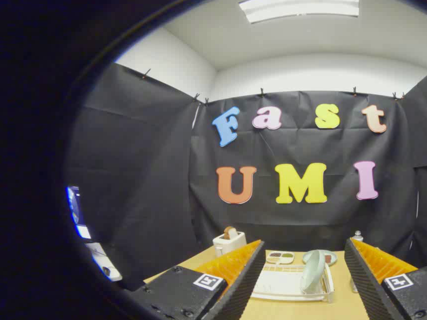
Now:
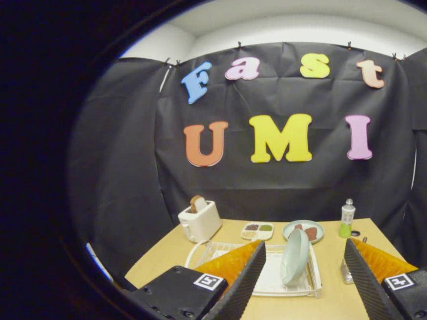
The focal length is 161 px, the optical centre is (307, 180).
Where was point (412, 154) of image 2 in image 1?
[414, 189]
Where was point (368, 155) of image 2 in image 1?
[375, 195]
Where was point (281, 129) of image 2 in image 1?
[301, 176]
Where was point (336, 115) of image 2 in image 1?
[347, 162]
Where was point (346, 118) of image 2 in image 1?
[355, 165]
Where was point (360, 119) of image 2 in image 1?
[367, 164]
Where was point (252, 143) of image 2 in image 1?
[277, 187]
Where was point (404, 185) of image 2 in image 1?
[409, 218]
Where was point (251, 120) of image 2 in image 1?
[276, 168]
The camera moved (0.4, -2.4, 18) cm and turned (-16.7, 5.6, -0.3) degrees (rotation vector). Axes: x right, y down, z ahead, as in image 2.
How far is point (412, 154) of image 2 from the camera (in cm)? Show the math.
Match in image 1: (414, 189)
Lens distortion: too large to triangulate
Estimated depth: about 91.3 cm
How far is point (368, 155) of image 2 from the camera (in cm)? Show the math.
Match in image 1: (375, 195)
Lens distortion: too large to triangulate
Estimated depth: about 90.4 cm
